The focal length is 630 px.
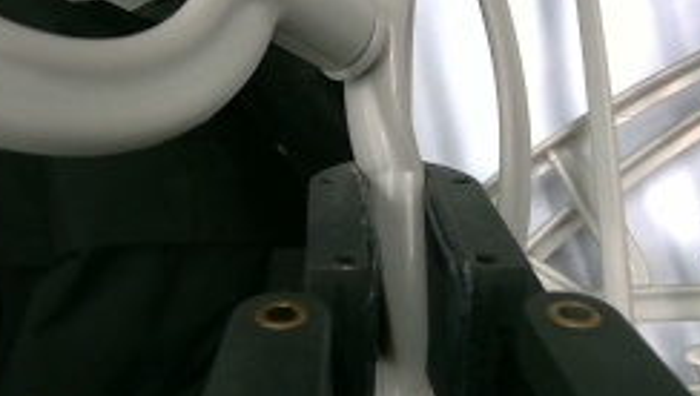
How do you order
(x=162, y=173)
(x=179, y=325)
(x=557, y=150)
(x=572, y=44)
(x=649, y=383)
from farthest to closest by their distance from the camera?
(x=162, y=173)
(x=179, y=325)
(x=572, y=44)
(x=557, y=150)
(x=649, y=383)

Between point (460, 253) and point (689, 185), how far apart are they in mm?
160

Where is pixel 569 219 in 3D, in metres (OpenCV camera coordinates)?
(0.073, 0.007, 0.211)

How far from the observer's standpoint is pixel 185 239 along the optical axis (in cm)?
26.5

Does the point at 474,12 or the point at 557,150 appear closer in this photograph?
the point at 557,150

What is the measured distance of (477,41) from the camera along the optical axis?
0.243 metres

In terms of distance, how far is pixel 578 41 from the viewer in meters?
0.230

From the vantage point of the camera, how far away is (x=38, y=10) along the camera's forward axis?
0.330 meters

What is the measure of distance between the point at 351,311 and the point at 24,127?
4.3 cm

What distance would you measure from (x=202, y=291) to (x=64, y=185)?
74 mm

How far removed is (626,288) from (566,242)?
0.029 m

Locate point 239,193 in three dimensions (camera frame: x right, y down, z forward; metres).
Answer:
(-0.052, -0.002, 0.291)

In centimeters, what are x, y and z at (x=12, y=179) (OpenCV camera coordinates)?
(-16.4, -0.9, 29.8)

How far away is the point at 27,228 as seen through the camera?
290 millimetres

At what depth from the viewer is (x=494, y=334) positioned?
0.080 meters

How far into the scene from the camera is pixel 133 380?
24.3 centimetres

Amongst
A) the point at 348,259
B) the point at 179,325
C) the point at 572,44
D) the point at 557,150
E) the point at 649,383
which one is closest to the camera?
the point at 649,383

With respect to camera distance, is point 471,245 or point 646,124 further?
point 646,124

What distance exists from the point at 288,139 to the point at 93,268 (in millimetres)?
147

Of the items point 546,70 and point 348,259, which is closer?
point 348,259

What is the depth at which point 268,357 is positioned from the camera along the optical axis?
0.211 feet

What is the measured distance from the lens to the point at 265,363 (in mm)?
63

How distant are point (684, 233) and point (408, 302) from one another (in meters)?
0.150
